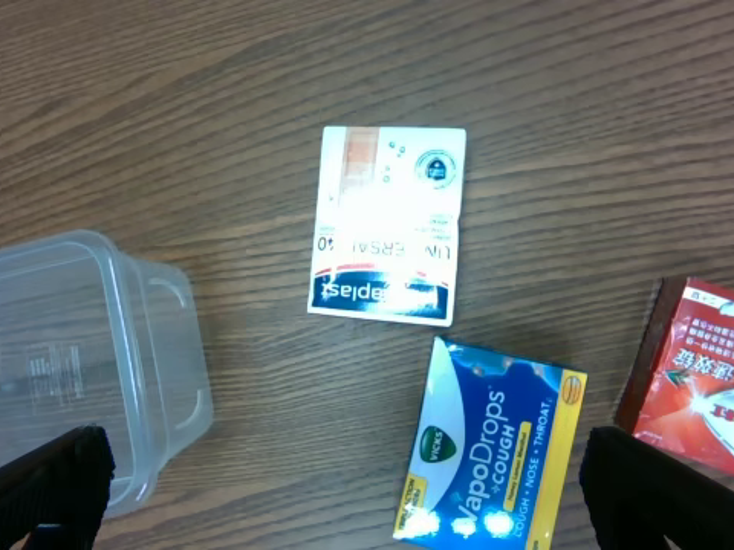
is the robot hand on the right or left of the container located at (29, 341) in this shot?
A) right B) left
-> A
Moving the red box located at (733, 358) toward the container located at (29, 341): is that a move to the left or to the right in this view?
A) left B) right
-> A
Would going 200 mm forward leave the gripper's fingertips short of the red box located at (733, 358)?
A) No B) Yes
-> A
